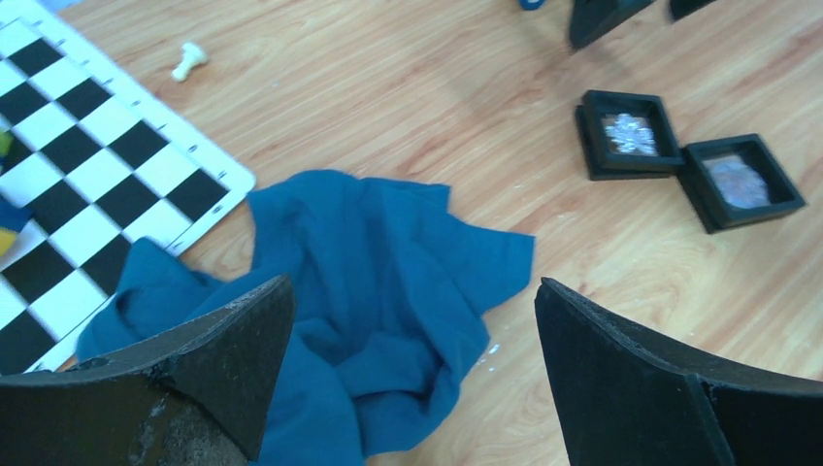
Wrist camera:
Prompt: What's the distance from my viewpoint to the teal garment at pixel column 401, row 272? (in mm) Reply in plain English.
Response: In this image, the depth of the teal garment at pixel column 401, row 272 is roughly 255mm.

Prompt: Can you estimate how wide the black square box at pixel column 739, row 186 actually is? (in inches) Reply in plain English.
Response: In reality, the black square box at pixel column 739, row 186 is 2.8in wide.

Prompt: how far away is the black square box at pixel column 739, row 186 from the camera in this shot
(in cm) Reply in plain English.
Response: Measured from the camera, the black square box at pixel column 739, row 186 is 32.0cm away.

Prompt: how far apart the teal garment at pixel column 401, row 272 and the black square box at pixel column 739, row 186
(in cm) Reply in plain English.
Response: The real-world distance between the teal garment at pixel column 401, row 272 and the black square box at pixel column 739, row 186 is approximately 27.2cm.

